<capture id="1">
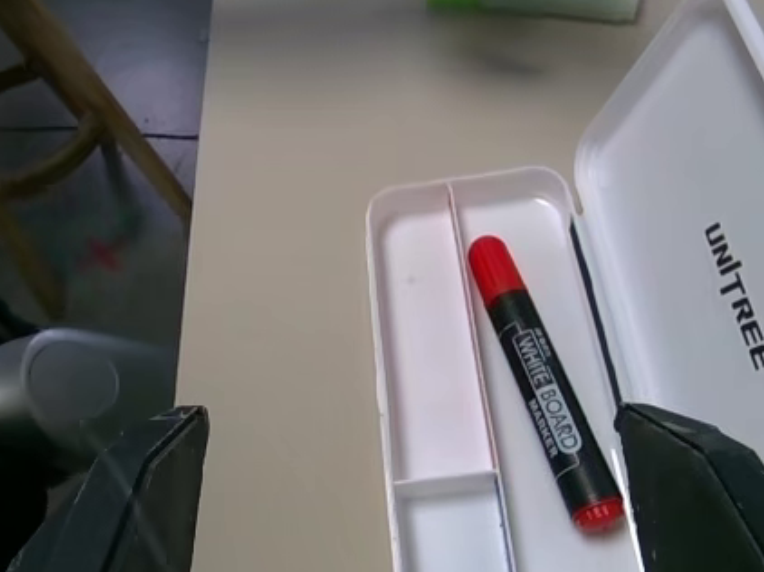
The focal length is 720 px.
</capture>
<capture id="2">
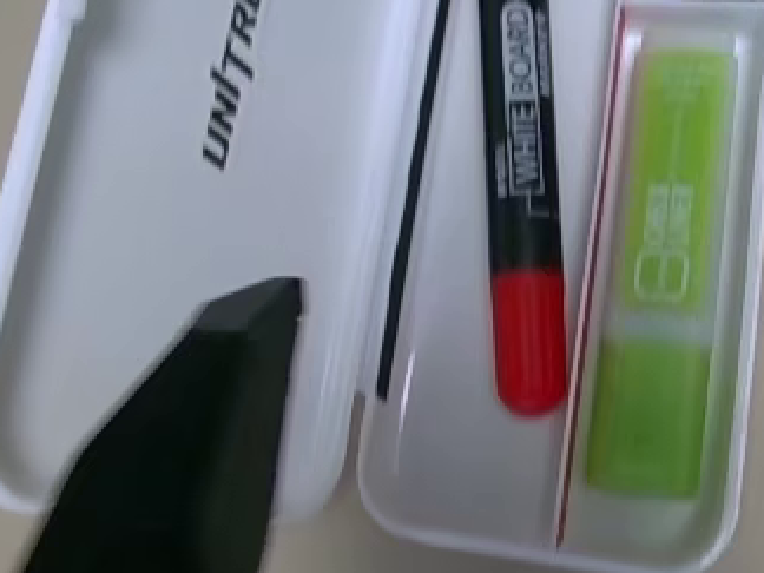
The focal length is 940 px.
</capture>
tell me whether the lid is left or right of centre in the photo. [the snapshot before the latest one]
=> Right.
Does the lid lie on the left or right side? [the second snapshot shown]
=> Left.
